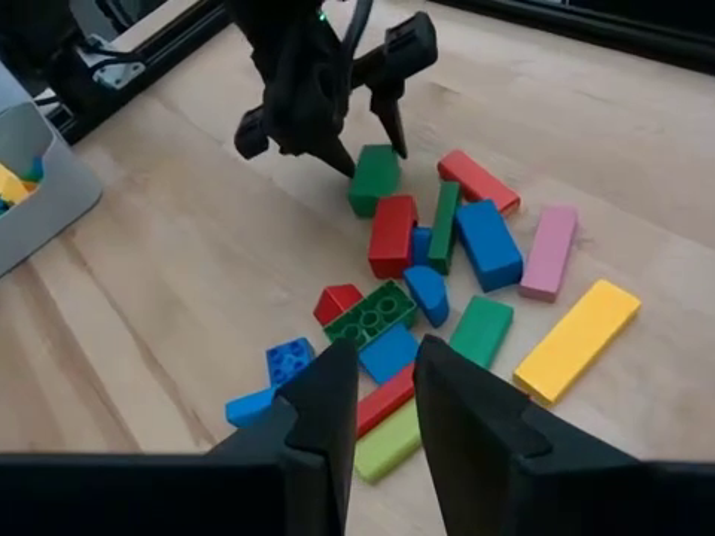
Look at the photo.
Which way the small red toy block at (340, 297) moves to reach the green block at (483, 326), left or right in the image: right.
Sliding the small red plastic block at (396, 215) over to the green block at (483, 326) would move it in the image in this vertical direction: down.
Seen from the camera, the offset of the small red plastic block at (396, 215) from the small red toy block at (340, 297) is 4.4 centimeters to the right, 6.4 centimeters up and 1.1 centimeters forward.
